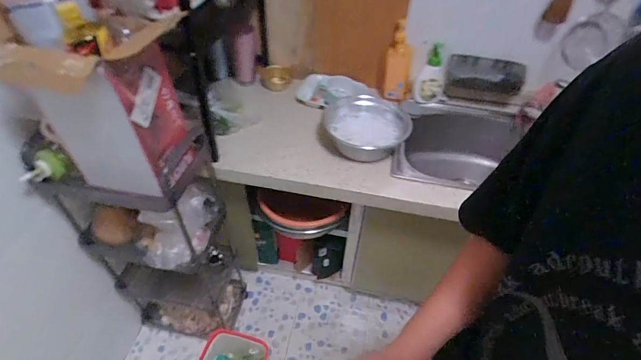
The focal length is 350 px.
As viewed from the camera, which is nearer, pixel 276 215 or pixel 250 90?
pixel 276 215

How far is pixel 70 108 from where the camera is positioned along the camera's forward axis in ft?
2.06

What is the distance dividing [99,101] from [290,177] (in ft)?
1.58

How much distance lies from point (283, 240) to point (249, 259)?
217 mm

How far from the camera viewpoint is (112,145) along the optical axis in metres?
0.70

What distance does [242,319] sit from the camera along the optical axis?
1.47 m

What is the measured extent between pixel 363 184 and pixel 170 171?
0.48m

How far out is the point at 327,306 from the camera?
1.54m

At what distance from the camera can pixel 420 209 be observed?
946mm

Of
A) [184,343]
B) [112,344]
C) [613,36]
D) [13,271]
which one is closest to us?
[613,36]

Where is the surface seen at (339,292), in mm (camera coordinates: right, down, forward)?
(84, 499, 1570)

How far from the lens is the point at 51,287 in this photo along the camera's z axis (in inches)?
45.60

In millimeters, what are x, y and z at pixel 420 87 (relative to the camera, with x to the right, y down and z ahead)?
(335, -308, 1185)

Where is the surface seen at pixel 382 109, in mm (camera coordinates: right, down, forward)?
(193, -219, 1101)

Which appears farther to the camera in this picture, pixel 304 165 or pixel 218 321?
pixel 218 321

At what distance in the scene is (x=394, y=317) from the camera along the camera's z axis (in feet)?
4.90

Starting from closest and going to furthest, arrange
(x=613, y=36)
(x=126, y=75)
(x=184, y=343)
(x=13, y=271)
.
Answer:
1. (x=126, y=75)
2. (x=613, y=36)
3. (x=13, y=271)
4. (x=184, y=343)

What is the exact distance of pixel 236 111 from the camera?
1.10m

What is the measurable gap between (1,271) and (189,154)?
0.75 m

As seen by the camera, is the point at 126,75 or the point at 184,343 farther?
the point at 184,343

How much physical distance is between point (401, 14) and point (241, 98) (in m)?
0.63

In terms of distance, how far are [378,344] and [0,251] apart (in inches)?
52.48

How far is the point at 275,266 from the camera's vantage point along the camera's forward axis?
155.8cm
